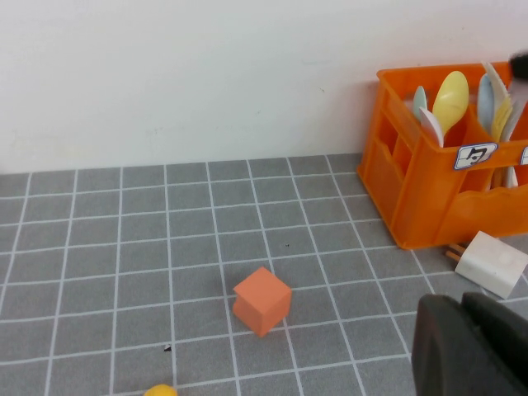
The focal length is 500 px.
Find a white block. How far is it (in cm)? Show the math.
Position in the image: (490, 263)
Endpoints: (480, 284), (503, 242)
Apparent span = √((503 − 480)² + (284 − 242)²) = 48 px
Real span ≈ 4.9 cm
Depth = focal length × real span ÷ apparent span = 500 × 4.9 ÷ 48 = 51.0 cm
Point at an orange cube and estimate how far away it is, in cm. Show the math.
Position in the image: (262, 301)
Endpoints: (243, 321), (279, 280)
Apparent span = √((279 − 243)² + (321 − 280)²) = 55 px
Real span ≈ 5.0 cm
Depth = focal length × real span ÷ apparent span = 500 × 5.0 ÷ 55 = 45.5 cm
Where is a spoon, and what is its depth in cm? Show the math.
Position in the image: (451, 102)
Endpoints: (437, 96), (466, 109)
Apparent span = √((466 − 437)² + (109 − 96)²) = 32 px
Real span ≈ 3.0 cm
Depth = focal length × real span ÷ apparent span = 500 × 3.0 ÷ 32 = 46.9 cm
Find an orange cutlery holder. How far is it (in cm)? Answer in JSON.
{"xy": [433, 204], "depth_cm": 47.8}
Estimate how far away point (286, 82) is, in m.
0.56
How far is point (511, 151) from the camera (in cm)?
44.3
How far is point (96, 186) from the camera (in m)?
0.57
